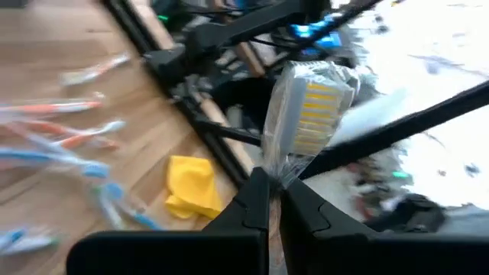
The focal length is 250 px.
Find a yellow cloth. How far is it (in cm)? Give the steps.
Position in the image: (194, 198)
Opposite edges: (193, 157), (193, 215)
Size in the image = 215 - 157 = 58 px
Physical size ~ 11.4 cm
Distance from the camera = focal length * physical size / size in the image = 250 * 11.4 / 58 = 49.1 cm
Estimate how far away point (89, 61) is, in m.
0.43
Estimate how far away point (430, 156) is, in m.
3.87
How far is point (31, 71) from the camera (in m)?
0.34
